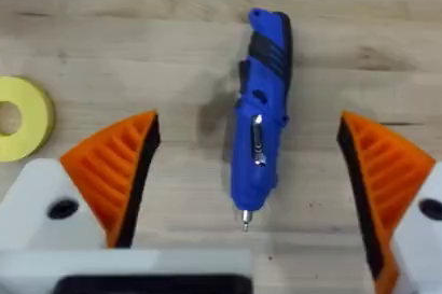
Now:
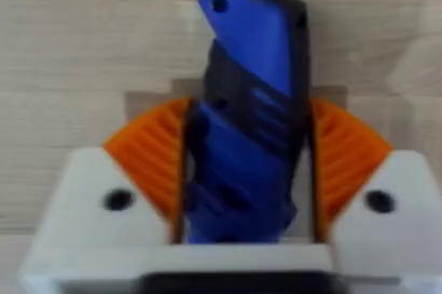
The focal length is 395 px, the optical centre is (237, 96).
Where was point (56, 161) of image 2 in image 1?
[167, 99]
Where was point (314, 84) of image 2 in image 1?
[293, 62]
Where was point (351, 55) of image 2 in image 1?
[309, 48]
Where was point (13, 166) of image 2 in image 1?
[145, 102]
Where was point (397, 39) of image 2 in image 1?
[329, 41]
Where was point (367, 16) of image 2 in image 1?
[314, 31]
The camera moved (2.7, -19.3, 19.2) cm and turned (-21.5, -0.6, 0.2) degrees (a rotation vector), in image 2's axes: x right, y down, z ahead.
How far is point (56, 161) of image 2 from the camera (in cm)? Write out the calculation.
Match in image 1: (167, 99)
Lens distortion: small
Without the rotation = (167, 99) rotated by (21.5, 0.6, -0.2) degrees = (166, -56)
Parallax in y = -56 − 161 = -217 px
Pixels from centre = -56 − 96 = -152 px
Depth = (focal length × move down − pixels from centre × move ahead) ÷ parallax = (395 × (-19.3) − (-152) × 19.2) ÷ (-217) = (-7623.5 − (-2918.4)) ÷ (-217) = -4705.1 ÷ (-217) = 21.7 cm
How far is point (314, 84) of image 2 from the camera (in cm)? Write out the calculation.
Match in image 1: (293, 62)
Lens distortion: small
Without the rotation = (293, 62) rotated by (21.5, 0.6, -0.2) degrees = (303, -101)
Parallax in y = -101 − 84 = -185 px
Pixels from centre = -101 − 96 = -197 px
Depth = (focal length × move down − pixels from centre × move ahead) ÷ parallax = (395 × (-19.3) − (-197) × 19.2) ÷ (-185) = (-7623.5 − (-3782.4)) ÷ (-185) = -3841.1 ÷ (-185) = 20.8 cm
